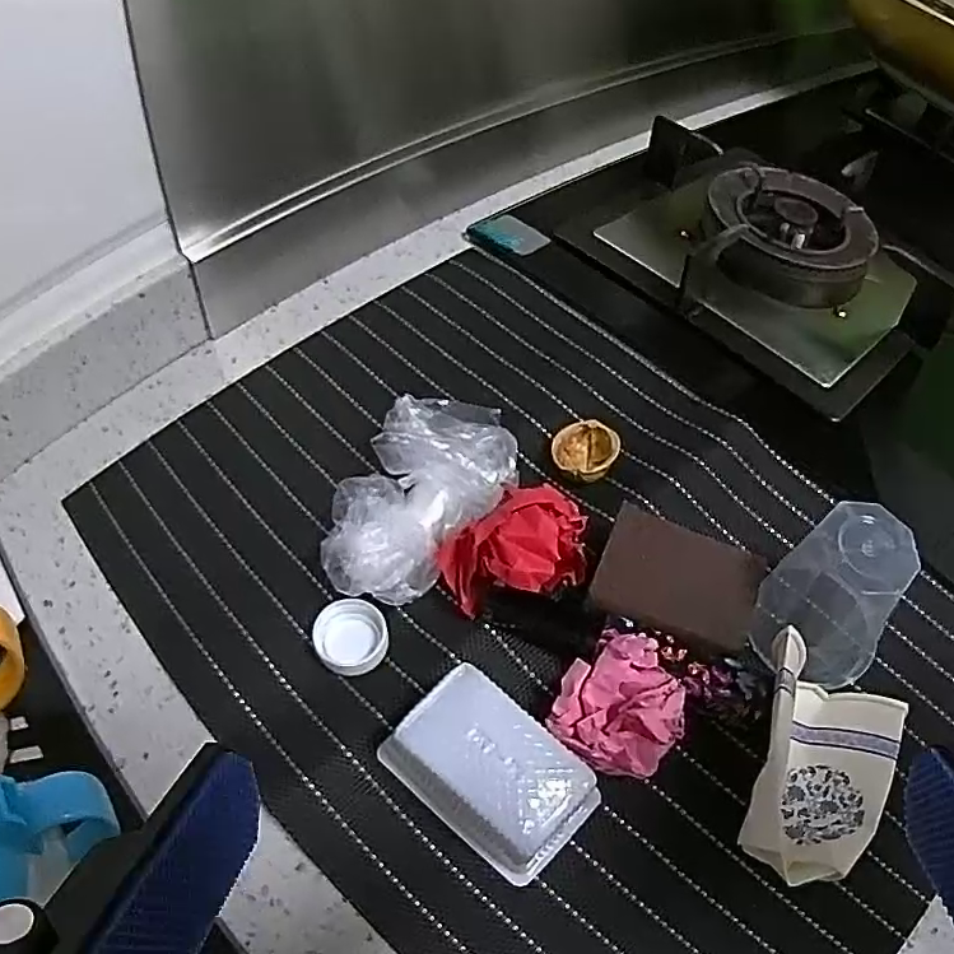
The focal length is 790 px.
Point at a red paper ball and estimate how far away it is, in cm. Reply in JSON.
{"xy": [519, 548], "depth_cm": 31.0}
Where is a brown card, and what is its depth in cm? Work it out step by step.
Position in the image: (678, 578)
Edges: (602, 552), (752, 610)
Size in pixels = √((752 − 602)² + (610 − 552)²) = 161 px
Actual size ≈ 7.0 cm
Depth = focal length × actual size / size in pixels = 790 × 7.0 / 161 = 34.3 cm
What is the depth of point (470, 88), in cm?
45.4
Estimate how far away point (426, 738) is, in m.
0.27
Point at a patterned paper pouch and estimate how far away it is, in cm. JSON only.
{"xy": [815, 782], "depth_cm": 30.5}
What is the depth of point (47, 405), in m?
0.35
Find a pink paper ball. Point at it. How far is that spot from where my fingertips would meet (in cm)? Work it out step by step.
Where the fingertips would meet: at (581, 742), depth ≈ 13.1 cm
Pink paper ball: at (619, 717), depth ≈ 29.5 cm
Ahead = object depth − fingertip depth = 29.5 − 13.1 = 16.4 cm
Right of the fingertips ≈ 1.4 cm
Down from the fingertips ≈ 3.4 cm
Total distance = √(ahead² + right² + down²) = √(16.4² + 1.4² + 3.4²) = 16.8 cm
